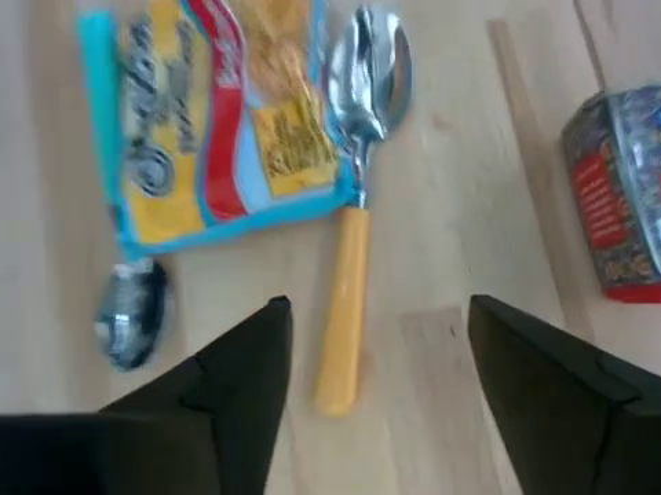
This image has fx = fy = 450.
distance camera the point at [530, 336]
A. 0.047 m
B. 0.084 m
B. 0.084 m
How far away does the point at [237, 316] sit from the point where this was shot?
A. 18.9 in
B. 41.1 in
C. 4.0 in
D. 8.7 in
D. 8.7 in
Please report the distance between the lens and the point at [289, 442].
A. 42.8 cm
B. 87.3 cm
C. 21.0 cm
C. 21.0 cm
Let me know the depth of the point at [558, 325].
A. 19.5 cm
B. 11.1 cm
A. 19.5 cm
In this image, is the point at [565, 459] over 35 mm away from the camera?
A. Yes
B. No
A. Yes
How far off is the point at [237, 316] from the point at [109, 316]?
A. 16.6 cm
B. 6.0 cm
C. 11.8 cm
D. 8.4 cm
B. 6.0 cm
